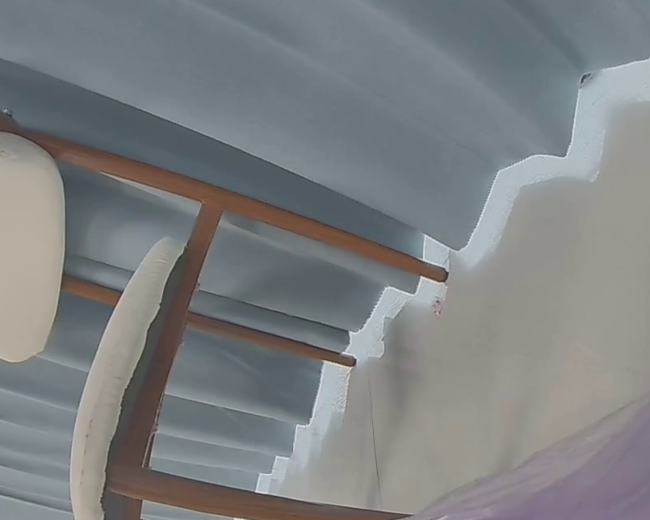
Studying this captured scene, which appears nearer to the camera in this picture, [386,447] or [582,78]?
[582,78]

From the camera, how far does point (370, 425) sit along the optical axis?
78.0 cm

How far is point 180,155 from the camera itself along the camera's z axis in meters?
0.63

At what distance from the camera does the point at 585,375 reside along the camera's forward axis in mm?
363

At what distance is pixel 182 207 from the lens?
30.59 inches

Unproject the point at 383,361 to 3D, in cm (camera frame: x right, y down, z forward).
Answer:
(11.1, 19.9, 81.6)

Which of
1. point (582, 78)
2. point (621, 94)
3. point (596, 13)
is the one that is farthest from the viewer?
point (582, 78)

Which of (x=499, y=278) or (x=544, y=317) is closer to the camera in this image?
(x=544, y=317)

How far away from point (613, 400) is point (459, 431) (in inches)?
9.82

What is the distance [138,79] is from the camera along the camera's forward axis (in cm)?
50.8

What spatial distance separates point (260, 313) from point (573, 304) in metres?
0.61

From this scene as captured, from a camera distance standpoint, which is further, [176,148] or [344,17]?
[176,148]

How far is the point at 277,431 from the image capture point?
1.06m

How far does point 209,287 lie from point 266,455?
0.60 metres

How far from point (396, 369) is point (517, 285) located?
319mm

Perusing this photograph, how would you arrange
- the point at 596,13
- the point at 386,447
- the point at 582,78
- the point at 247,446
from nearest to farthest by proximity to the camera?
the point at 596,13 < the point at 582,78 < the point at 386,447 < the point at 247,446

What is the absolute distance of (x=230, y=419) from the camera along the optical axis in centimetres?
102.7

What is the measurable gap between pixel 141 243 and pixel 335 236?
360 mm

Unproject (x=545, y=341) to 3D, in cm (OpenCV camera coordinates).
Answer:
(25.5, 9.1, 43.7)

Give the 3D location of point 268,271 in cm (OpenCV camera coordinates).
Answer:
(-10.7, 2.1, 82.9)

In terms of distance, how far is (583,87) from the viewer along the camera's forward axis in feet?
1.78

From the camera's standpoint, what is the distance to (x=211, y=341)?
94.0cm

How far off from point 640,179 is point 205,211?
555mm
